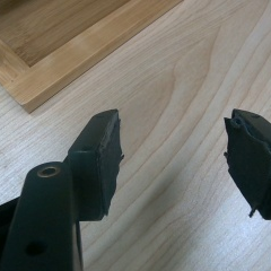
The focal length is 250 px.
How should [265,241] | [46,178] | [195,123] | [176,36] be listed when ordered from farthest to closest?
1. [176,36]
2. [195,123]
3. [265,241]
4. [46,178]

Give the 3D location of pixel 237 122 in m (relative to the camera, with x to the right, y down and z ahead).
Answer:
(0.042, -0.005, 0.097)

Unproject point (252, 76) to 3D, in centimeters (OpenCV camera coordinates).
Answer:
(8.5, -4.3, 17.1)

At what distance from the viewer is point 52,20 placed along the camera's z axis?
18.4 centimetres

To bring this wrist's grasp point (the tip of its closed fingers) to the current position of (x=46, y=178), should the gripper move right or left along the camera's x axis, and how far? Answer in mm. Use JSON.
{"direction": "left", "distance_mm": 46}

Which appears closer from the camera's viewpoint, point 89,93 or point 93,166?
point 93,166

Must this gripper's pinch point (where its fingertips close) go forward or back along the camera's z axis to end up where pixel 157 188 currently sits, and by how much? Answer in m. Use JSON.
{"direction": "forward", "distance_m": 0.031}

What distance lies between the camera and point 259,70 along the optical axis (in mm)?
173

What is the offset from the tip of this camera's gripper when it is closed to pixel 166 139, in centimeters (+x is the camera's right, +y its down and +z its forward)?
(-0.1, -0.5, 4.2)

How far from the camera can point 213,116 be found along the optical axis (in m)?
0.160

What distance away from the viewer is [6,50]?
0.169m

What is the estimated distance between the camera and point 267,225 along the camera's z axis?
0.134 meters

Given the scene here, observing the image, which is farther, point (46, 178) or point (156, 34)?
point (156, 34)

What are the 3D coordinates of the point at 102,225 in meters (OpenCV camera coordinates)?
(-0.018, 0.049, 0.137)

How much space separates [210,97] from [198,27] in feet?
0.208

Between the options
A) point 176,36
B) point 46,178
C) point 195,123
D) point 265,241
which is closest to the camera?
point 46,178

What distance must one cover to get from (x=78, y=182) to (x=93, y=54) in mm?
111

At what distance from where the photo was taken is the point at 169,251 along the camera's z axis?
13.1 cm

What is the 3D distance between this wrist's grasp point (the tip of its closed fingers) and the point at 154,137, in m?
0.045

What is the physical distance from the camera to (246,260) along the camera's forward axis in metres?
0.128

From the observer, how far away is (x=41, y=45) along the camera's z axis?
17.5 cm

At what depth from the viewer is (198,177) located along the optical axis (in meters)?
0.145

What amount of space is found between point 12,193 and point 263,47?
7.83 inches

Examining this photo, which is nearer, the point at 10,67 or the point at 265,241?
the point at 265,241

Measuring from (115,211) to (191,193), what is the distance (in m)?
0.045

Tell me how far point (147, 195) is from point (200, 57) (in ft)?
0.354

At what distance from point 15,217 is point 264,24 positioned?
0.708 ft
